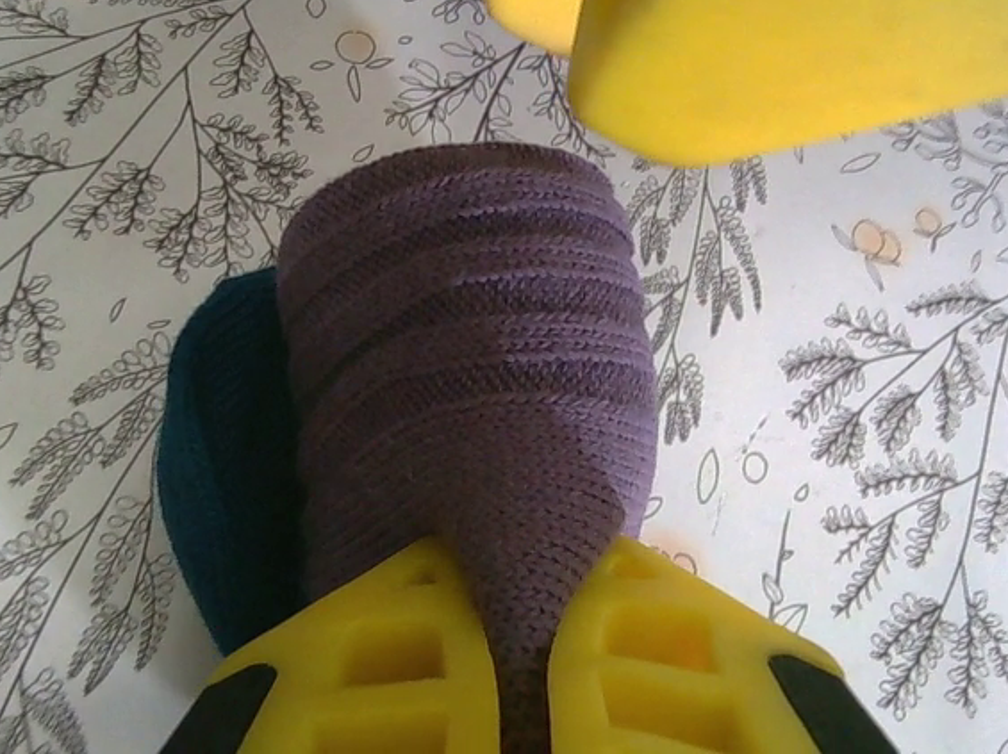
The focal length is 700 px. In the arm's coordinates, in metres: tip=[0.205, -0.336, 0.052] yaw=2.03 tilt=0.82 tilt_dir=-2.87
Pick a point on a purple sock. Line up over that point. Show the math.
Purple sock: at (466, 362)
Spot straight below the gripper: (478, 582)
Offset right in the image: about -0.010 m
Offset up in the image: about 0.025 m
Image right, in the arm's axes = (cos(yaw), sin(yaw)) = (cos(2.03), sin(2.03)) = (-0.443, 0.896)
Image up, in the arm's axes = (-sin(yaw), cos(yaw)) = (-0.896, -0.443)
Move = offset right * image right + offset up * image up = -0.010 * (-0.443, 0.896) + 0.025 * (-0.896, -0.443) = (-0.018, -0.020) m
Goal = tip + move = (0.205, -0.336) + (-0.018, -0.020) = (0.187, -0.356) m
Length of the move = sqrt((-0.018)^2 + (-0.020)^2) = 0.027 m
Already lined up (within 0.02 m)? 0.027 >= 0.02, so no
